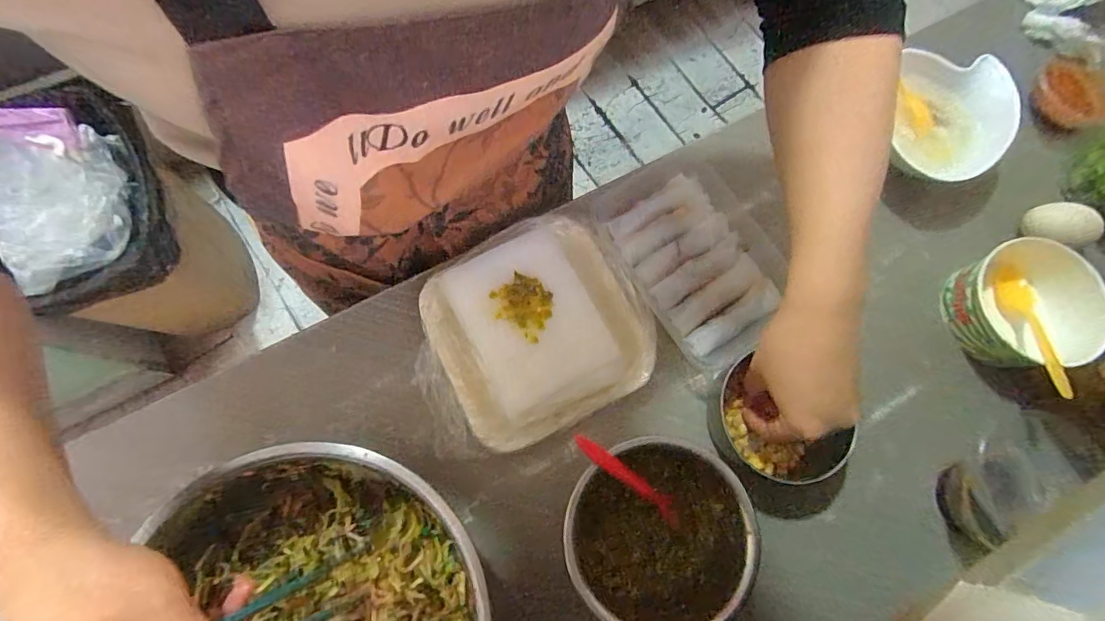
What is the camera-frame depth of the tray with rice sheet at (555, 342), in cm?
38.5
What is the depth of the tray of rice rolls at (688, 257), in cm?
41.7
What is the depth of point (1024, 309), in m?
0.39
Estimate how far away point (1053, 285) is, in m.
0.39
